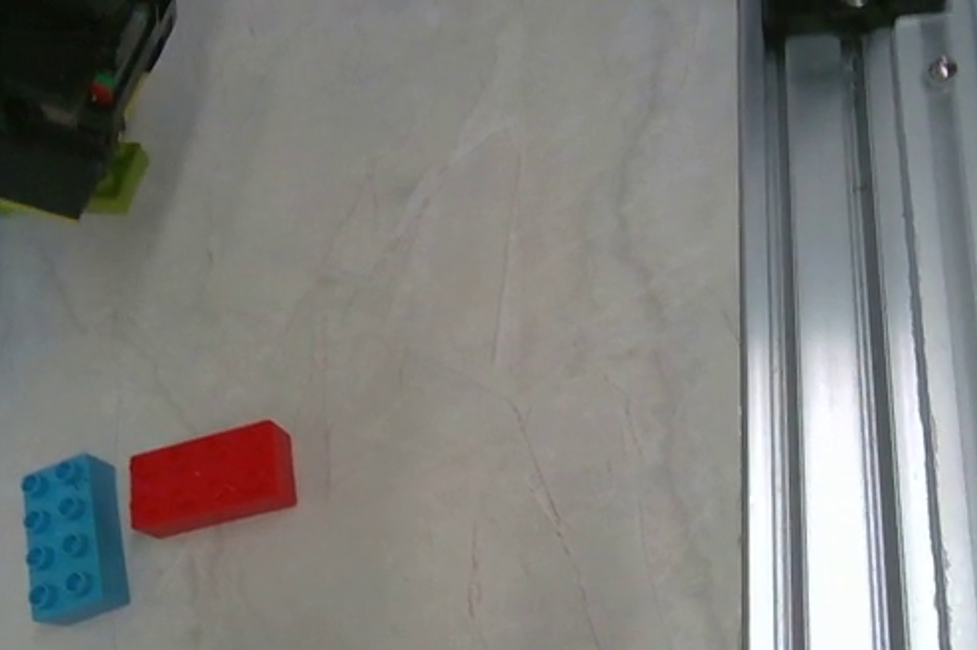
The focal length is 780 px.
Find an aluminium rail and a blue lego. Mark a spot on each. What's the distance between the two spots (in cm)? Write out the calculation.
Aluminium rail: pixel (853, 354), depth ≈ 28.1 cm
Blue lego: pixel (74, 536), depth ≈ 30.5 cm
Difference across the image ≈ 30.3 cm
Depth difference = 30.5 - 28.1 = 2.4 cm
Total distance = √(difference across the image² + depth difference²) = √(30.3² + 2.4²) = 30.4 cm
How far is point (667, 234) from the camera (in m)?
0.31
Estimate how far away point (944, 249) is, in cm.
28.5
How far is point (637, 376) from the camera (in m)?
0.30
